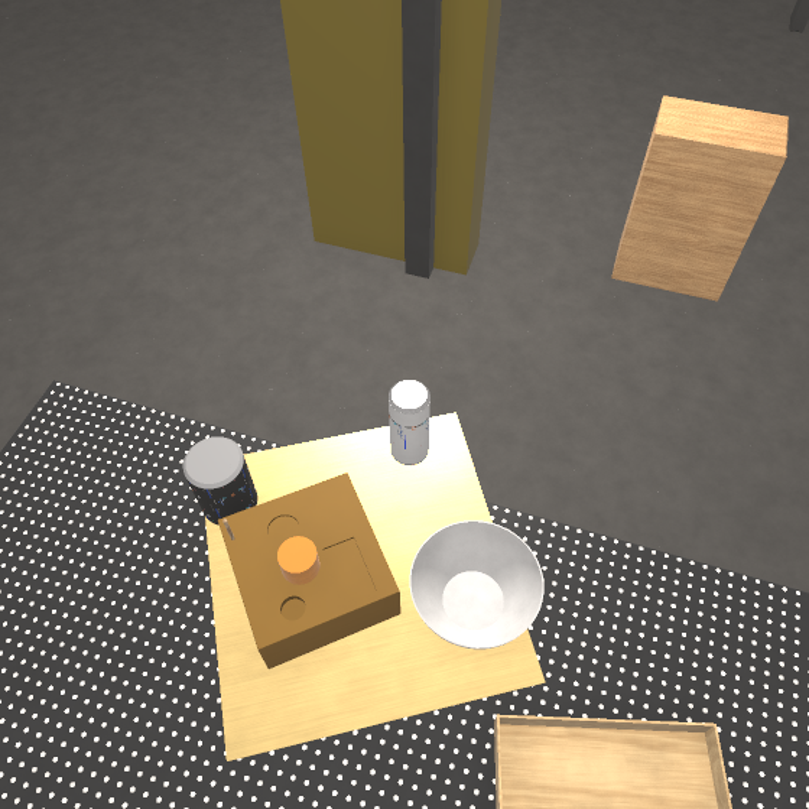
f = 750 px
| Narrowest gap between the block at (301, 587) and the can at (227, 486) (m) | 0.02 |
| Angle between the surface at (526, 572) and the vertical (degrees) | 30 |
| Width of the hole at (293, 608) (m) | 0.03 |
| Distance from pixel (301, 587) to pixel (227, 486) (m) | 0.15 |
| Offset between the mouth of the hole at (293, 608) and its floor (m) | 0.01 |
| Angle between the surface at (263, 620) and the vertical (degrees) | 90 |
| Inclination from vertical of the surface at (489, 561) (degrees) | 42 |
